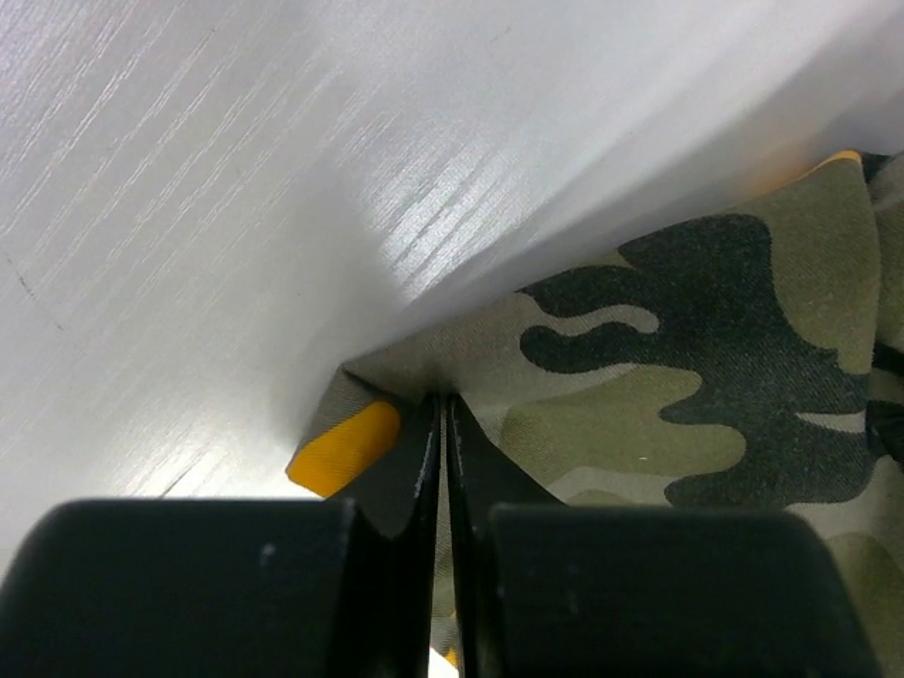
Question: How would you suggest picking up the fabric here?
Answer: Pinch a raised fold and lift gently.

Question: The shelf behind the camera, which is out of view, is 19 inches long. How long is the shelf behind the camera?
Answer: The shelf is 19 inches long.

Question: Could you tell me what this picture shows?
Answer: A close-up of a dark two-jawed gripper over camouflage-patterned fabric with some orange-yellow patches, lying on a pale, shiny, grained surface.

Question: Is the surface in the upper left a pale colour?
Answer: Yes, it's pale.

Question: Estimate how far the cloth at (678, 367) sits to the left or right of the gripper tips. [cm]
Answer: Maybe 5.8 cm to the right.

